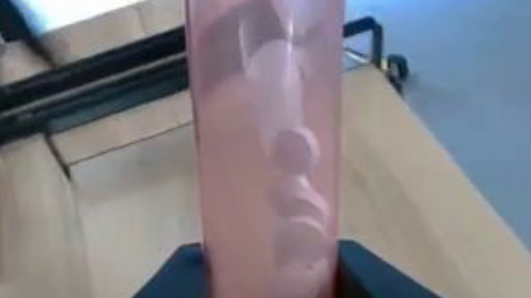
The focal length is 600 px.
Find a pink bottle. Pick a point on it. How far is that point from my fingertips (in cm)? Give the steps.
Where the fingertips would meet: pixel (274, 266), depth ≈ 10.9 cm
Pink bottle: pixel (263, 147), depth ≈ 9.1 cm
Forward = object depth - fingertip depth = 9.1 - 10.9 = -1.8 cm
Right of the fingertips ≈ -0.3 cm
Down from the fingertips ≈ -2.1 cm
Distance = √(forward² + right² + down²) = √((-1.8)² + (-0.3)² + (-2.1)²) = 2.8 cm
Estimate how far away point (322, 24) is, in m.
0.09
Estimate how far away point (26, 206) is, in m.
0.55
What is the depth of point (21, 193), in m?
0.56
